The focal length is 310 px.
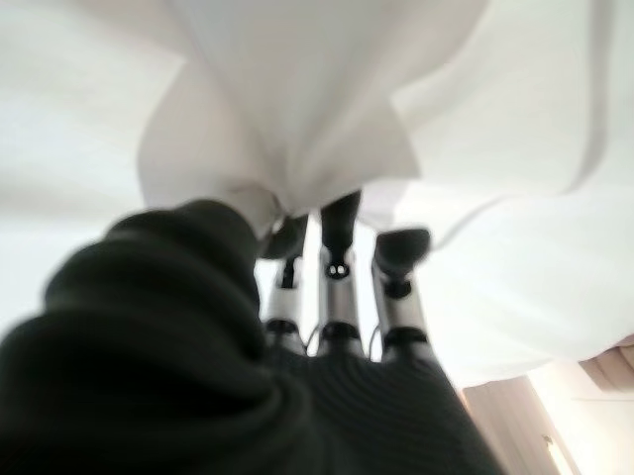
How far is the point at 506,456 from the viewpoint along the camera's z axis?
2223 millimetres

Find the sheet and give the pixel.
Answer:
[288,148]
